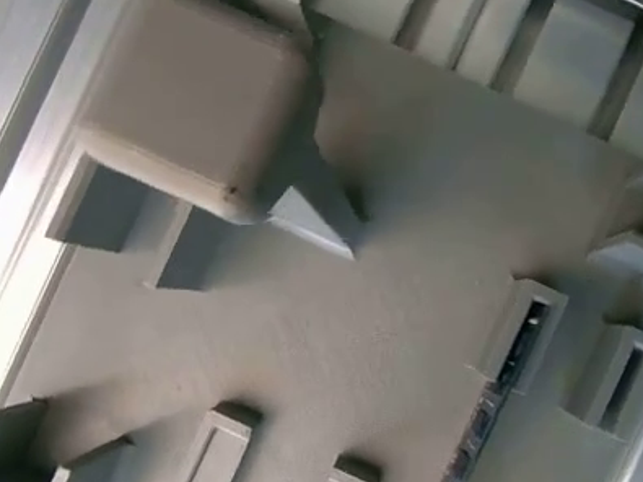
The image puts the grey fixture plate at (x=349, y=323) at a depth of 22.8 centimeters.
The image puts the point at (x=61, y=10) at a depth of 26.0 centimeters.
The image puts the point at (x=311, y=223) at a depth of 18.5 centimeters.
